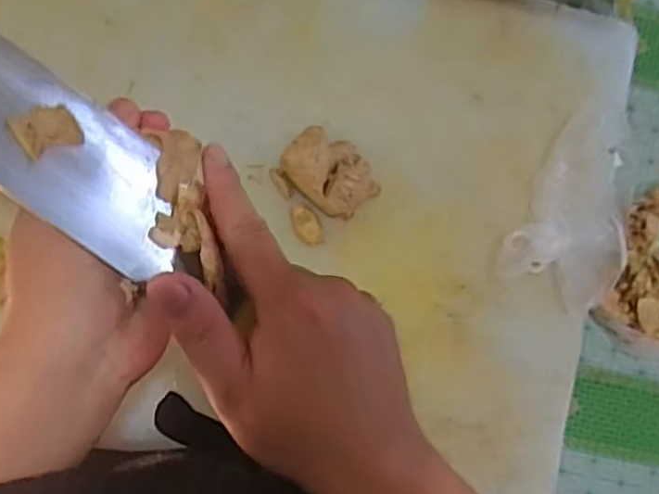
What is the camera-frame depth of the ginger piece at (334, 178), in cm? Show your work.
Edge pixels: (291, 139), (367, 201)
Actual span across the line of sight ≈ 6.8 cm
Apparent span = √((367 − 291)² + (201 − 139)²) = 98 px
Focal length ≈ 690 px
Depth = focal length × actual span ÷ apparent span = 690 × 6.8 ÷ 98 = 47.9 cm
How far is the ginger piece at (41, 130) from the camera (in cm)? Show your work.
Edge pixels: (15, 140), (76, 119)
Actual span across the line of sight ≈ 2.4 cm
Apparent span = √((76 − 15)² + (140 − 119)²) = 65 px
Depth = focal length × actual span ÷ apparent span = 690 × 2.4 ÷ 65 = 25.5 cm
